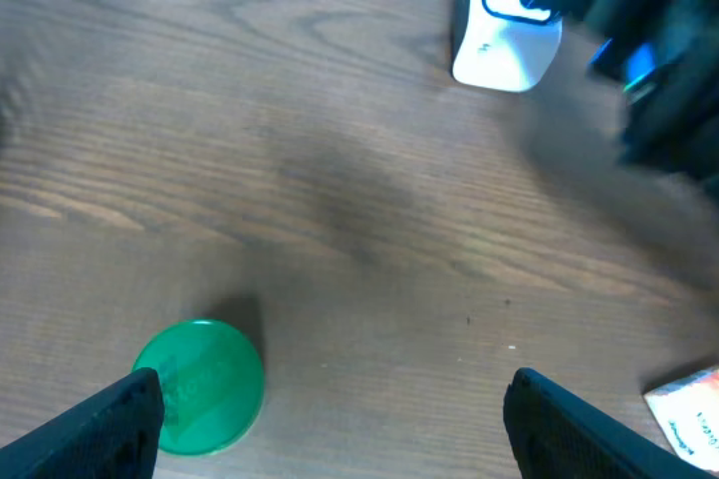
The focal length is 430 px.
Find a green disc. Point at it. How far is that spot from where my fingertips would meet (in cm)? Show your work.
Where the fingertips would meet: pixel (326, 393), depth ≈ 9.5 cm
Green disc: pixel (201, 354), depth ≈ 21.1 cm
Forward = object depth - fingertip depth = 21.1 - 9.5 = 11.6 cm
Right of the fingertips ≈ -6.2 cm
Down from the fingertips ≈ 2.2 cm
Straight-line distance = √(forward² + right² + down²) = √(11.6² + (-6.2)² + 2.2²) = 13.3 cm
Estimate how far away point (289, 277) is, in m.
0.33
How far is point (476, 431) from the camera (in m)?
0.30
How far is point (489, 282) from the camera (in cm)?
34.6
